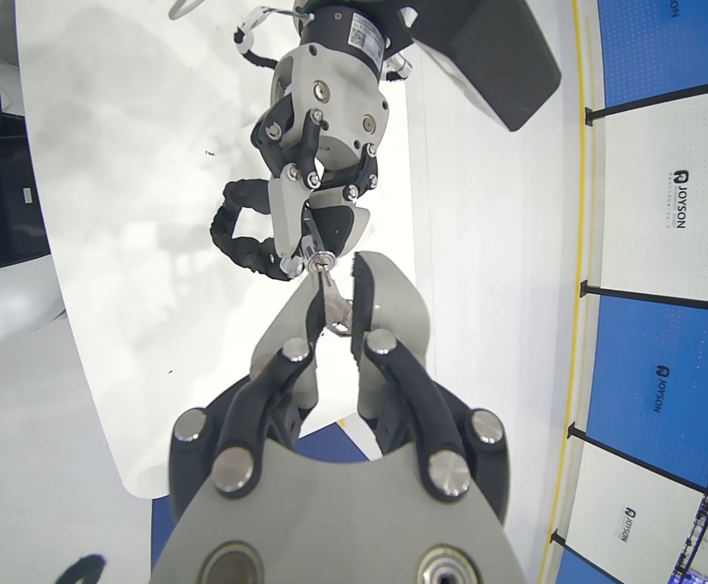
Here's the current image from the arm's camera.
the point at (617,237) camera range - 2.18 m
the point at (160,174) camera range - 0.38 m
the point at (536,171) camera distance - 1.90 m
